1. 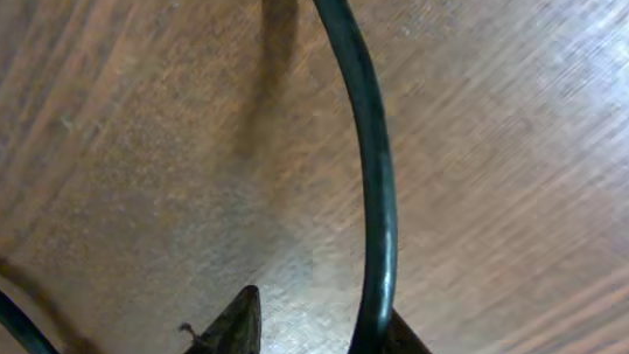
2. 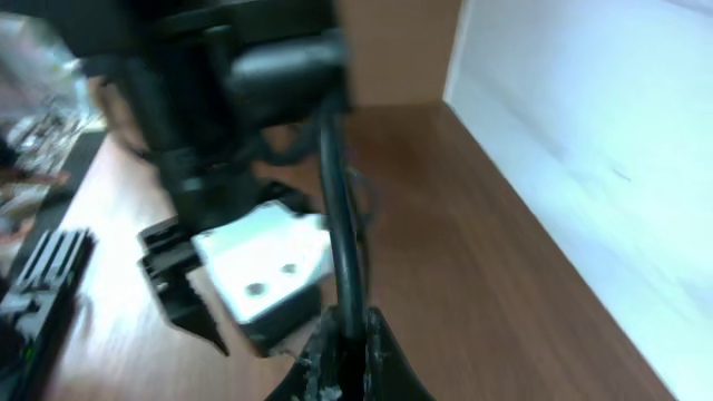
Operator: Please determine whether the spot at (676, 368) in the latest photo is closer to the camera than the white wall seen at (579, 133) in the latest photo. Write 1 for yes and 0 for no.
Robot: 1
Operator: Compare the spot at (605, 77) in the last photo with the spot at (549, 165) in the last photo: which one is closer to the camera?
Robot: Should be the spot at (605, 77) in the last photo.
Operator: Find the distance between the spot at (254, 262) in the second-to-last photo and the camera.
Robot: 11.3 centimeters.
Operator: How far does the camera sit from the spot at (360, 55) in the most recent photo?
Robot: It's about 82.5 centimeters away.
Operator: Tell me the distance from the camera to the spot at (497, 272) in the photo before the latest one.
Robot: Close to 11.2 centimeters.
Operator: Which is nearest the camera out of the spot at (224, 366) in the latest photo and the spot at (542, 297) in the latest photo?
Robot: That's the spot at (224, 366) in the latest photo.
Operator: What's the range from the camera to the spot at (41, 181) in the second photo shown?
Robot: Somewhere near 198.2 centimeters.
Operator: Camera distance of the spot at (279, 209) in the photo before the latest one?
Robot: The camera is 10.5 centimeters from the spot at (279, 209) in the photo before the latest one.
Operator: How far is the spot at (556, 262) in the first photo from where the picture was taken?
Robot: Maybe 11.0 centimeters.
